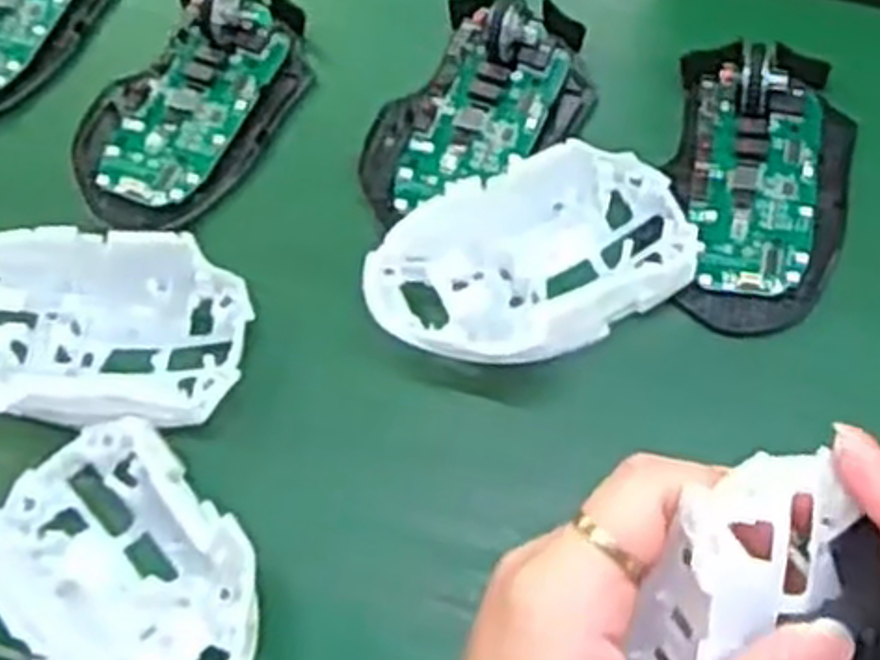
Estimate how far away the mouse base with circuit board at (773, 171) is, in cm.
45.8
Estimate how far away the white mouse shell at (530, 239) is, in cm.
43.7
